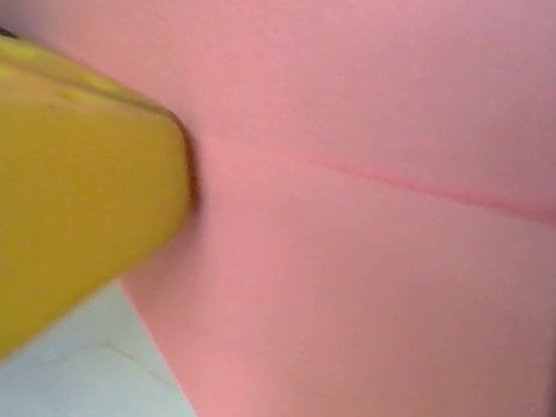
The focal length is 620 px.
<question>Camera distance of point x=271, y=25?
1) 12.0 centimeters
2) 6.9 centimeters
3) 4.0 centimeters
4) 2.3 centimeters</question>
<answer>2) 6.9 centimeters</answer>
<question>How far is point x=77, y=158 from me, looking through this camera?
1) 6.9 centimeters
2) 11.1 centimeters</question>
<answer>1) 6.9 centimeters</answer>
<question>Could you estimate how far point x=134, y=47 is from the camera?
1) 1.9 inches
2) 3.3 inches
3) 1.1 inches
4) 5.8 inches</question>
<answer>2) 3.3 inches</answer>
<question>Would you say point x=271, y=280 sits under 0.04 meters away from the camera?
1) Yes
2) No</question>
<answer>2) No</answer>
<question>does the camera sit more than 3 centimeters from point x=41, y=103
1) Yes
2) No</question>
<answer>1) Yes</answer>
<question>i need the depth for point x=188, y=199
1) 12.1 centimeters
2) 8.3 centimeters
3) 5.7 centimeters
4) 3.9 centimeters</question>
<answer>2) 8.3 centimeters</answer>
